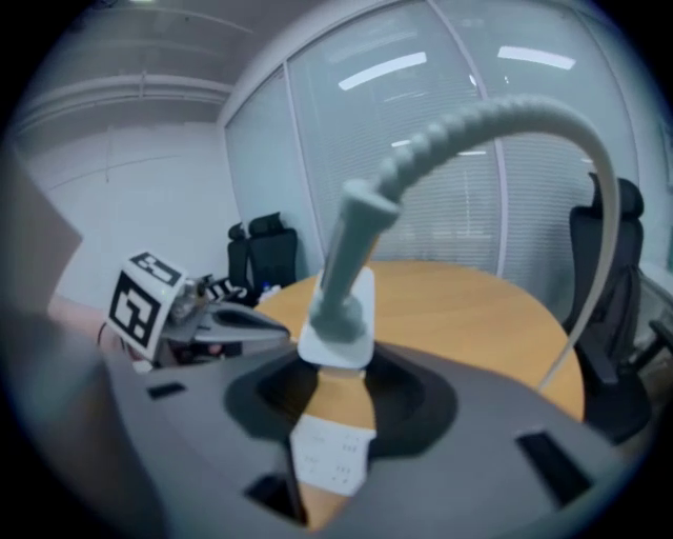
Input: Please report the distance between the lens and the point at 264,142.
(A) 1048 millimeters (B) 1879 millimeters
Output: (A)
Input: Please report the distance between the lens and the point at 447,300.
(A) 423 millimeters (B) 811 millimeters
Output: (A)
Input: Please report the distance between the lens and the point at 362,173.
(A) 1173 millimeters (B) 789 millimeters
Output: (B)
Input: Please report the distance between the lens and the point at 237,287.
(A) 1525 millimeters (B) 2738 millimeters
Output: (A)
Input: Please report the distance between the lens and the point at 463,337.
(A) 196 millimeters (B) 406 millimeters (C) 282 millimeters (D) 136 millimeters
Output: (C)
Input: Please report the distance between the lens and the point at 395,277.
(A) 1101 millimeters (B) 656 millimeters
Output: (B)
